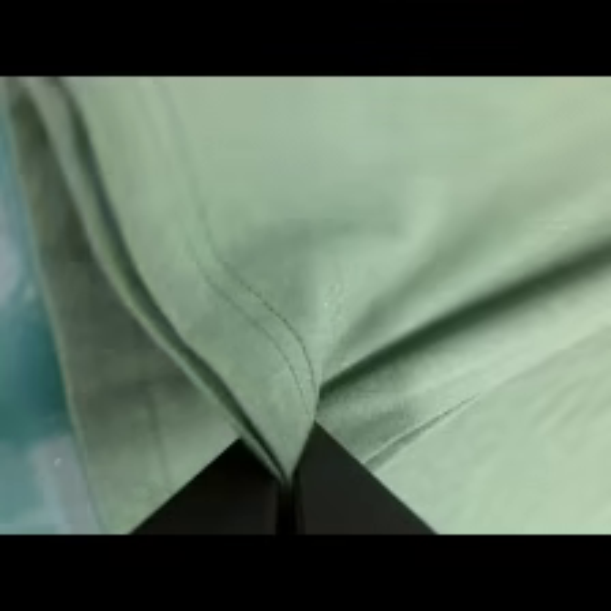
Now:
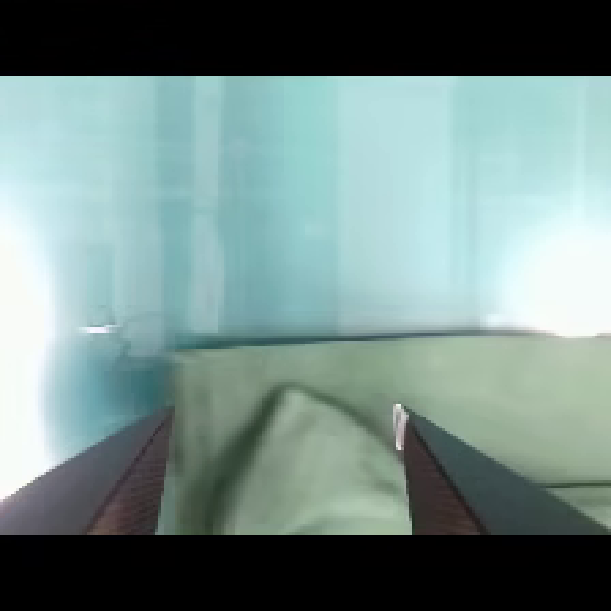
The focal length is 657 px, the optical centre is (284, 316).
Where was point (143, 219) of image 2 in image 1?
out of view
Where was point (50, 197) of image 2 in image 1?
out of view
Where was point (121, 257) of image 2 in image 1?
out of view
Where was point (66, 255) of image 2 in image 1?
out of view
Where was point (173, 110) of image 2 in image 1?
out of view
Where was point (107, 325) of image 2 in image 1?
out of view
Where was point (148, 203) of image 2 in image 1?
out of view
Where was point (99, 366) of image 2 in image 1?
out of view
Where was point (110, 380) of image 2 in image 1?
out of view
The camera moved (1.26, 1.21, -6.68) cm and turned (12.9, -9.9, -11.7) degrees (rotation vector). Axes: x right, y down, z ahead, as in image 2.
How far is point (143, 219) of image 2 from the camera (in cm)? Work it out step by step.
Same point in image 1: out of view, so can't triangulate
Depth ≈ 24.4 cm
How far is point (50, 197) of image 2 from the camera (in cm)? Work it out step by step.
Same point in image 1: out of view, so can't triangulate
Depth ≈ 23.5 cm
